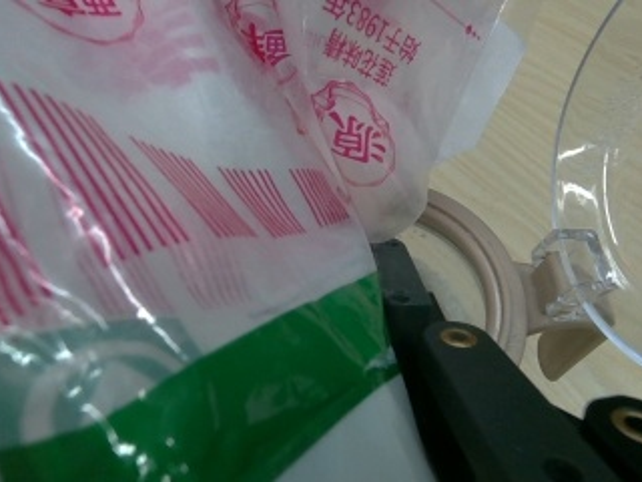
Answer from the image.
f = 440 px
Estimate the camera's range to pixel <490, 139>. Report lengths in m.
Answer:
0.263
Estimate the camera's range to pixel <472, 169>. Report lengths in m.
Answer:
0.252
Estimate the camera's range to pixel <484, 380>. Report lengths in m.
Answer:
0.061
